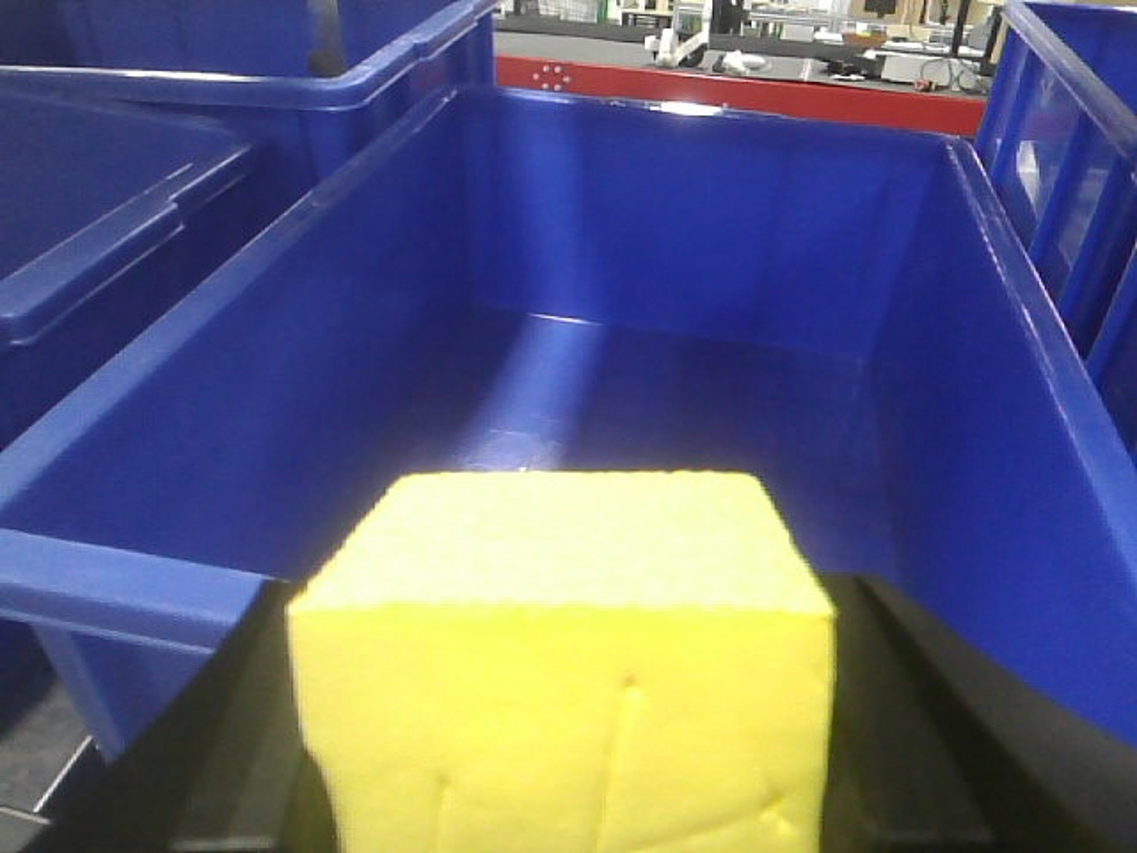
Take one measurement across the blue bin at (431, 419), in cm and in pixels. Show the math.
Actual span ~ 37.4 cm
Endpoints: (42, 422), (1108, 414)
Span in pixels = sqrt((1108 - 42)**2 + (422 - 414)**2) = 1066 px
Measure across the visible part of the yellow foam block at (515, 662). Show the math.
Actual span ~ 4.7 cm
Endpoints: (294, 662), (832, 662)
Span in pixels = 832 - 294 = 538 px
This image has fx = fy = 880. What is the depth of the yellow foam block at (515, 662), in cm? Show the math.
Depth = focal length * actual span / span in pixels = 880 * 4.7 / 538 = 7.7 cm
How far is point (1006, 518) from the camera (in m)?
0.364
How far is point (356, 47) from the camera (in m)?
0.772
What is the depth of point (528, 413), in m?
0.585
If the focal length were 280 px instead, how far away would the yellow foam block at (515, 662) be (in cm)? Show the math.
Depth = focal length * actual span / span in pixels = 280 * 4.7 / 538 = 2.4 cm
